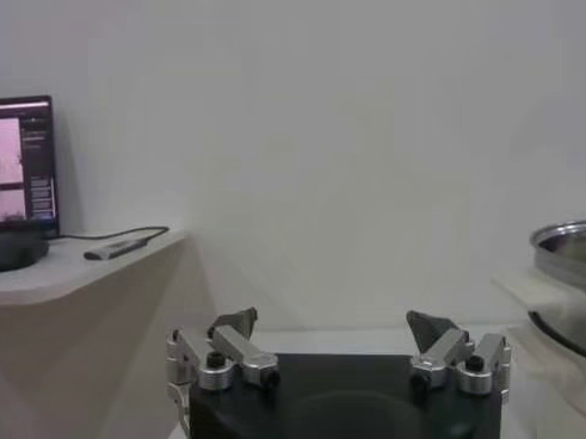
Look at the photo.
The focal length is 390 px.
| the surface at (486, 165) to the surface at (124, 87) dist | 654 millimetres |
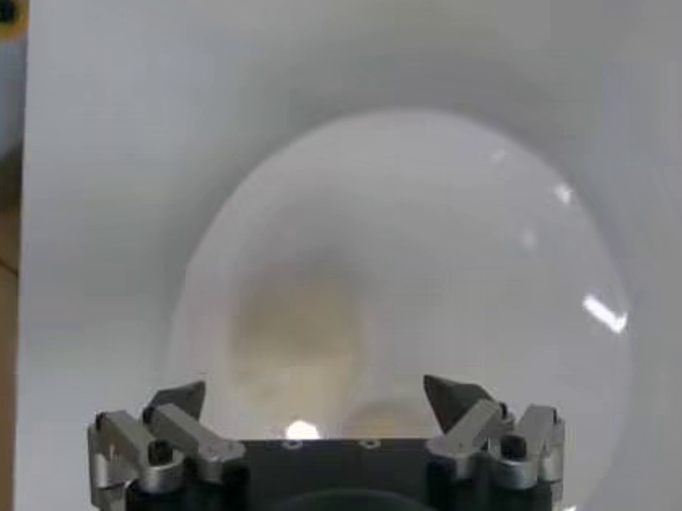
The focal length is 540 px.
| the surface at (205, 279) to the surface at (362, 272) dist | 103 millimetres |
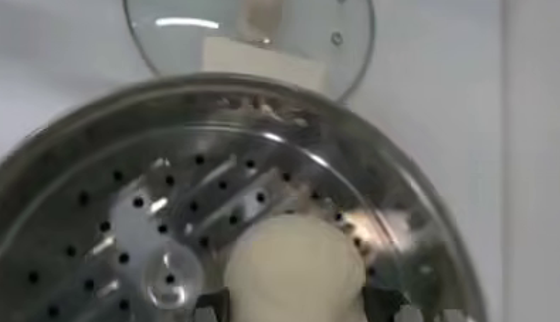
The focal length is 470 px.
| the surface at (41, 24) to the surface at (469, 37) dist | 501 millimetres |
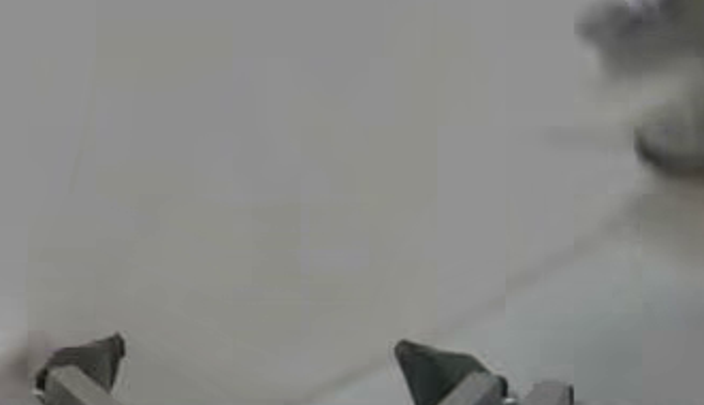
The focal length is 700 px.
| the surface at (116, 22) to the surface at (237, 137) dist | 162 millimetres |
